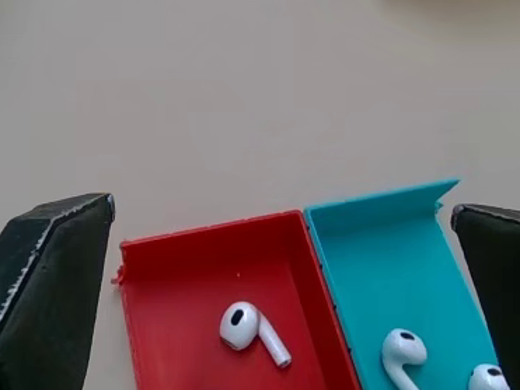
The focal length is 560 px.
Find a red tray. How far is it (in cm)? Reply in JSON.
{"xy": [181, 278], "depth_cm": 22.0}
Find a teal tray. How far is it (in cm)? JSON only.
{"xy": [393, 236], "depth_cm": 23.9}
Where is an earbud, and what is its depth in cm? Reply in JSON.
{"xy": [487, 386], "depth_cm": 20.4}
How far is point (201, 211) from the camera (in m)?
0.24
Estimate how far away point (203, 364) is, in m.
0.21
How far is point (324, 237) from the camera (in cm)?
23.2
